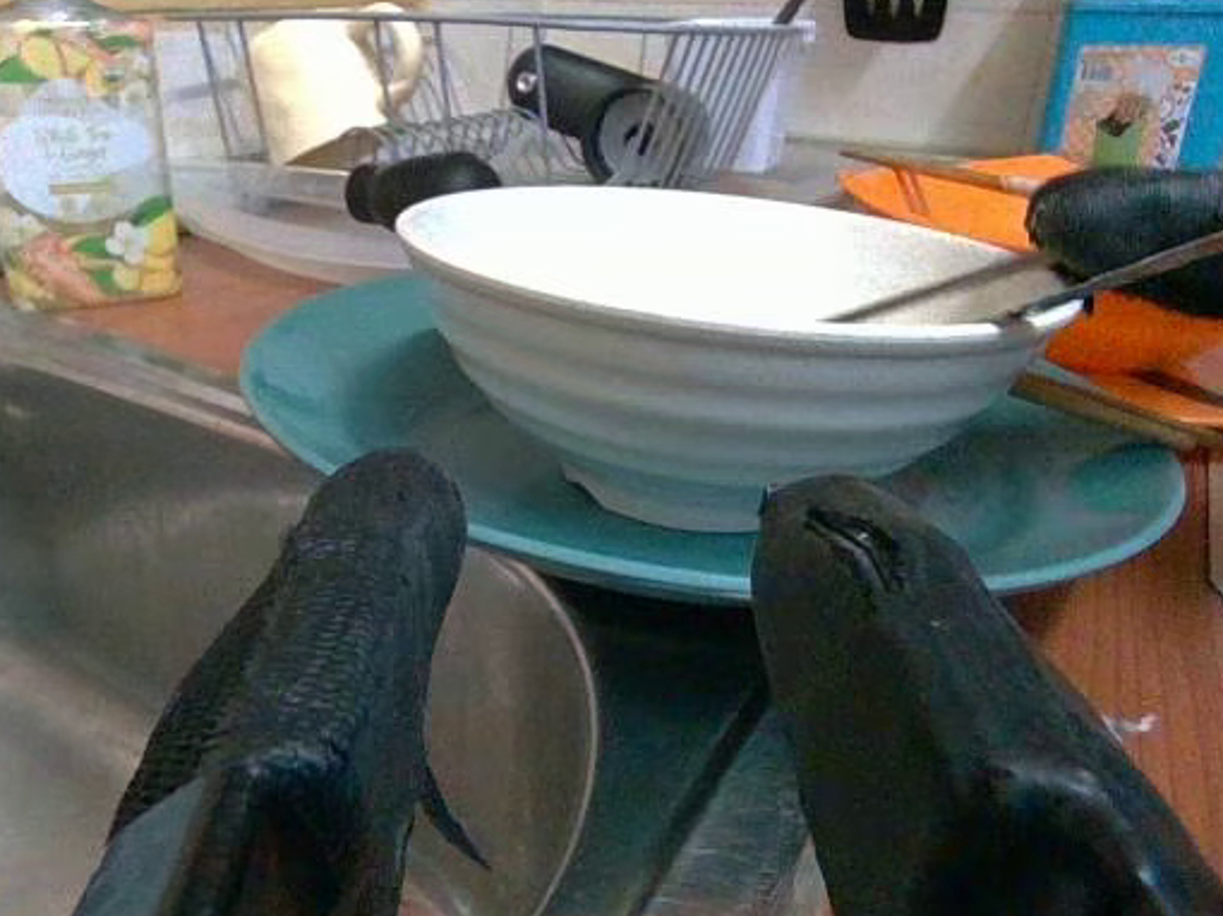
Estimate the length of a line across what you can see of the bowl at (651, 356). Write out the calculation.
True size ≈ 11.4 cm
Opposite edges: (446, 338), (1005, 389)
Apparent size = √((1005 − 446)² + (389 − 338)²) = 561 px
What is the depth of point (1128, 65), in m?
0.558
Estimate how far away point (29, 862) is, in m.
0.337
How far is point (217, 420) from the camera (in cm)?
31.4
